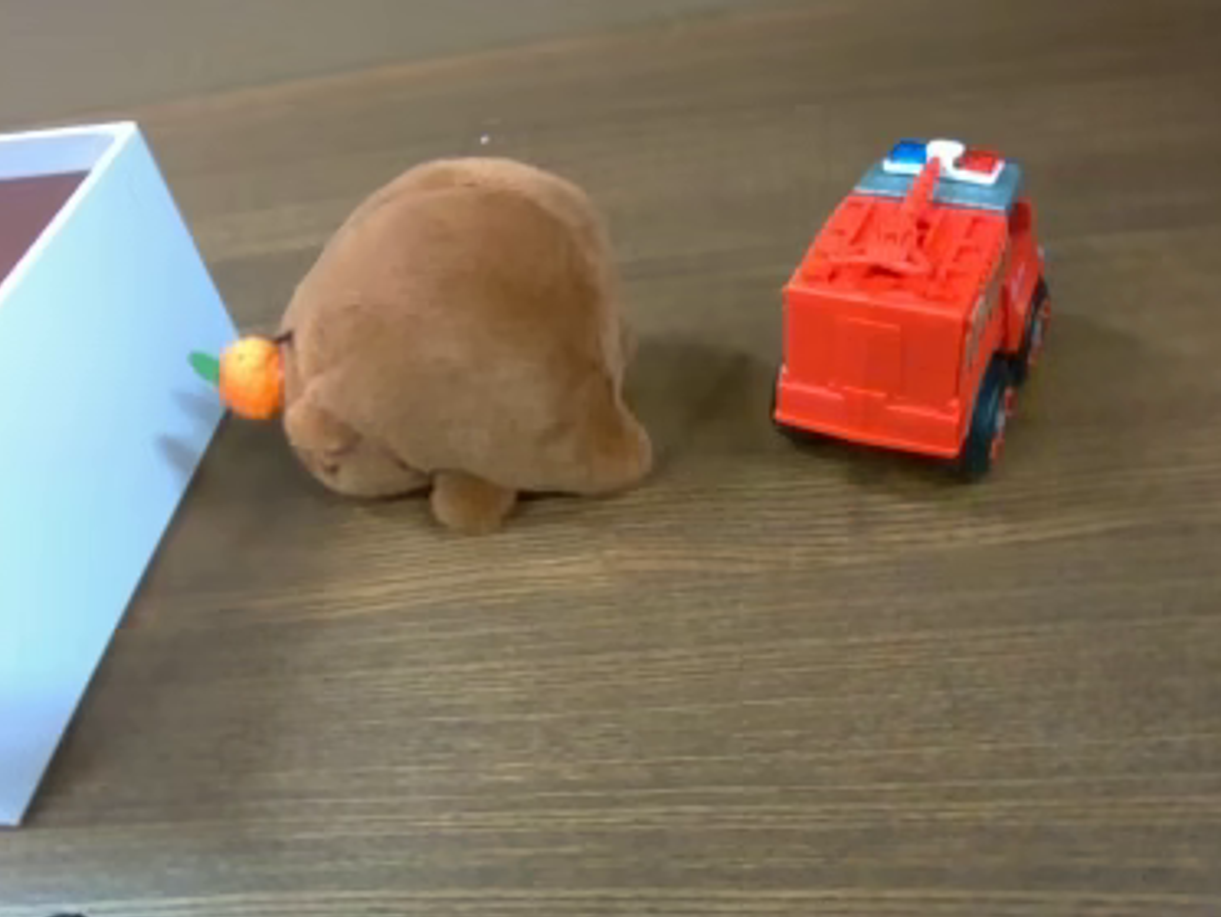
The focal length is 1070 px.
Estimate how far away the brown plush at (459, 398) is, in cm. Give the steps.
Real span: about 10.0 cm
Edges: (412, 170), (487, 529)
Span in pixels = sqrt((487 - 412)^2 + (529 - 170)^2) = 367 px
Depth = focal length * real span / span in pixels = 1070 * 10.0 / 367 = 29.2 cm
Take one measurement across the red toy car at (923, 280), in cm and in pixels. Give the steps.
Real span: about 8.5 cm
Edges: (881, 447), (958, 146)
Span in pixels = sqrt((958 - 881)^2 + (447 - 146)^2) = 311 px
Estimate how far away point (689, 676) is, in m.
0.272
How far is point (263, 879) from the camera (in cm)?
25.0
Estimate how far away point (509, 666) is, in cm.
28.2
